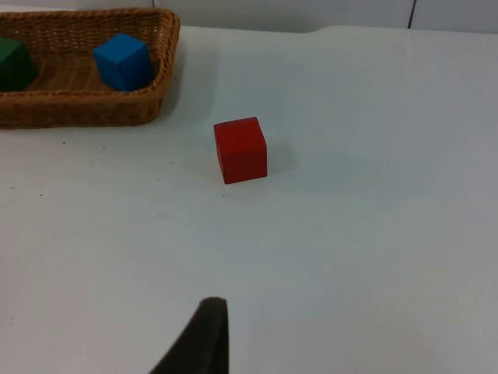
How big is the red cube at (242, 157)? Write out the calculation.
Physical span ≈ 6.6 cm
Endpoints: (236, 120), (247, 179)
Span in the image = √((247 − 236)² + (179 − 120)²) = 60 px
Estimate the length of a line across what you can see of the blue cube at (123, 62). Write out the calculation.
Physical span ≈ 7.0 cm
Endpoints: (98, 71), (149, 54)
Span in the image = √((149 − 98)² + (71 − 54)²) = 54 px
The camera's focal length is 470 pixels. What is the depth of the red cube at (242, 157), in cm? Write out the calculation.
Depth = focal length × physical span ÷ span in the image = 470 × 6.6 ÷ 60 = 51.7 cm
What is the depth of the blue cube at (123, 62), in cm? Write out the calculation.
Depth = focal length × physical span ÷ span in the image = 470 × 7.0 ÷ 54 = 60.9 cm
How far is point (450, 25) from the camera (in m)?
0.699
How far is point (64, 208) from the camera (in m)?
0.517
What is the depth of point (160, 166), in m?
0.552
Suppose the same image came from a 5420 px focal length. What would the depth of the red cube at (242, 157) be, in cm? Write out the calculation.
Depth = focal length × physical span ÷ span in the image = 5420 × 6.6 ÷ 60 = 596.2 cm
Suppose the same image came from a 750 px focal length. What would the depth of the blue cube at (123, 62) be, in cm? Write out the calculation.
Depth = focal length × physical span ÷ span in the image = 750 × 7.0 ÷ 54 = 97.2 cm
